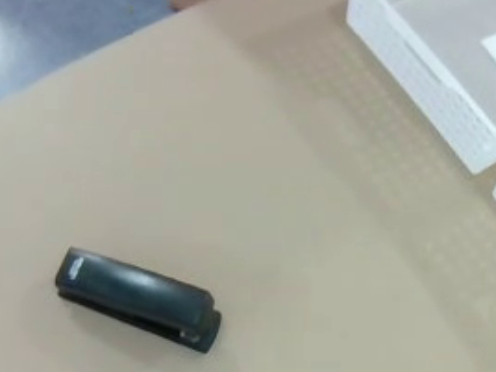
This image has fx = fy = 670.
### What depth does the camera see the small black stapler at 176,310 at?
That's 43.3 centimeters.

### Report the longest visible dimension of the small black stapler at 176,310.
I'd say 11.9 centimeters.

